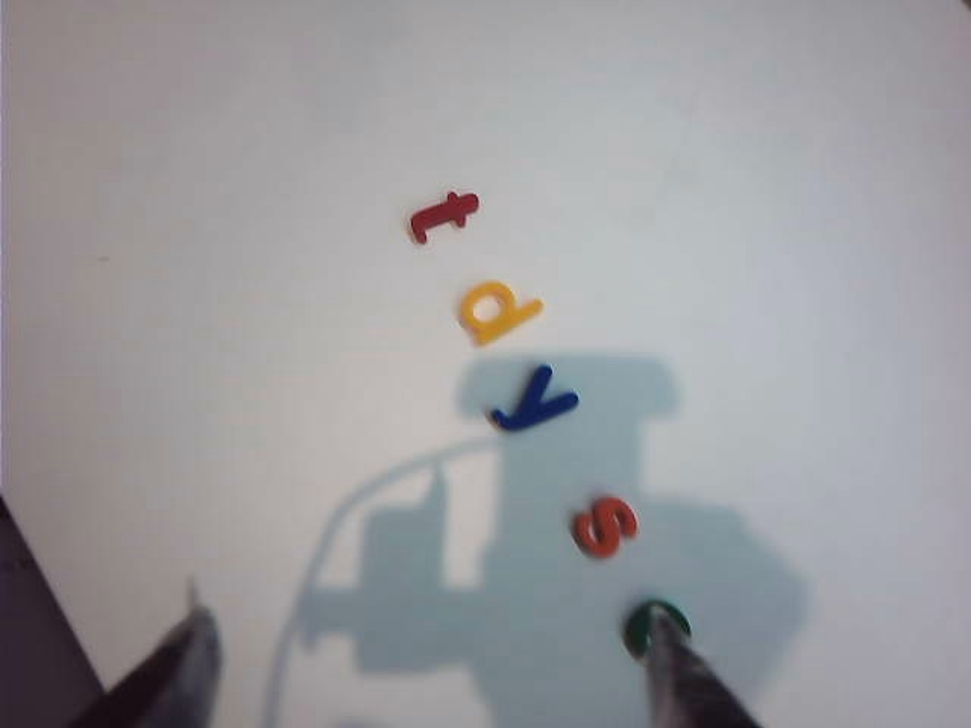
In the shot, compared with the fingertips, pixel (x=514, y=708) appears lower.
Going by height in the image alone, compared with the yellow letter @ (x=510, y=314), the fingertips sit lower.
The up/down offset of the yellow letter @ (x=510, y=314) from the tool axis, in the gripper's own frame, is 5.3 cm down.
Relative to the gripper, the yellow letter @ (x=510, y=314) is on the right.
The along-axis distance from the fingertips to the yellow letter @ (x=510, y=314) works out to 19.6 cm.
